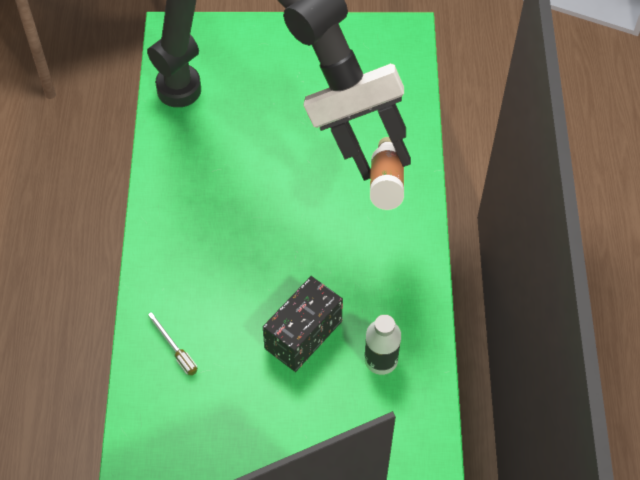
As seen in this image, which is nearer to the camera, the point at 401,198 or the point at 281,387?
the point at 401,198

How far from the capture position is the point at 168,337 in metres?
1.89

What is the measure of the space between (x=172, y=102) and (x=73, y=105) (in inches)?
40.80

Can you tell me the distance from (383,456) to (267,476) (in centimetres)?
18.1

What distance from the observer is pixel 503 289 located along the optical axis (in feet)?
8.17

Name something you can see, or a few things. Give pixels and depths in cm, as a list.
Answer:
- bottle [382, 345]: 179.1 cm

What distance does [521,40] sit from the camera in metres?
2.27

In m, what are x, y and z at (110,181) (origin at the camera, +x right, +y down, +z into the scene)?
(-0.524, -0.146, 2.962)

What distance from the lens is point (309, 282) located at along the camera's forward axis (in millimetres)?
1863

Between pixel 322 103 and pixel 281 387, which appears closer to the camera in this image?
pixel 322 103

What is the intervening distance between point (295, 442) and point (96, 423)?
941mm

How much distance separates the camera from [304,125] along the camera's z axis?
2.12 m

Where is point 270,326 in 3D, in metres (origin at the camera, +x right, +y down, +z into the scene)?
(-0.076, 0.133, 1.822)

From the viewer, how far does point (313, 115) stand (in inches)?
67.91

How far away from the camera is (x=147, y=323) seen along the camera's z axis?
1.92 metres

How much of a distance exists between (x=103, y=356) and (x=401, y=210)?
0.98 metres

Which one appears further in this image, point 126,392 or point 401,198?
point 126,392

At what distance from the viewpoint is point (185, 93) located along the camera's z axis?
6.941 ft
